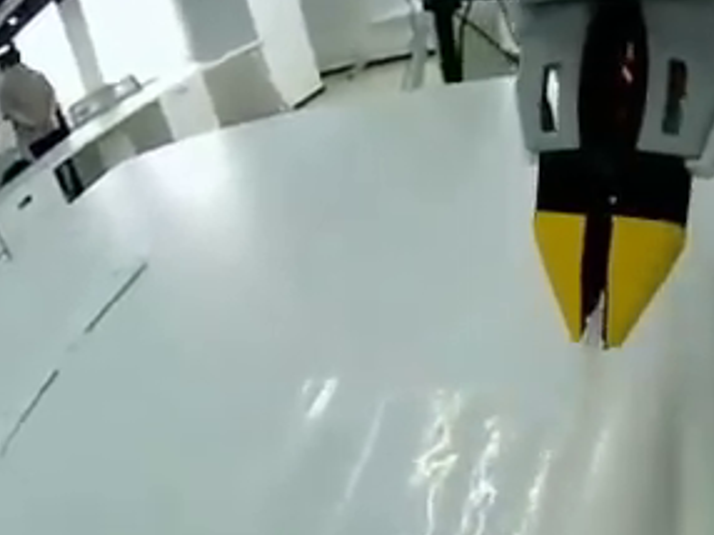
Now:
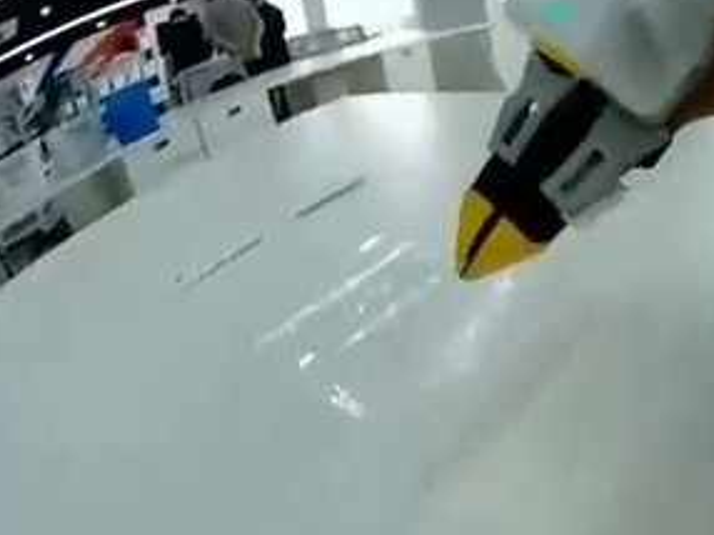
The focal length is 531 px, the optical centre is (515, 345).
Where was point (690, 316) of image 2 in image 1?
[534, 345]
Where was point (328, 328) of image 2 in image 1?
[144, 473]
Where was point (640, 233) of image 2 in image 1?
[451, 251]
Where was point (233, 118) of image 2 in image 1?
[25, 210]
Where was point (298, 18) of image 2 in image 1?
[73, 83]
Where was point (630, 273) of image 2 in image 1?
[452, 308]
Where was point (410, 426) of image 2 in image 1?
out of view
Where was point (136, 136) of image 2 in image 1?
out of view
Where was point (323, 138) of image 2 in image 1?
[104, 218]
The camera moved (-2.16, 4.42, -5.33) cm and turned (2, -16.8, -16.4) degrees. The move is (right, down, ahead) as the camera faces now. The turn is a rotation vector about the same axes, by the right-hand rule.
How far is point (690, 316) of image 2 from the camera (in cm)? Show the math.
Same point in image 1: (534, 345)
Lens distortion: too large to triangulate
Depth ≈ 33.2 cm
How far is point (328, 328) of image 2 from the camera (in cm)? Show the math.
Same point in image 1: (144, 473)
Lens distortion: too large to triangulate
Depth ≈ 36.6 cm
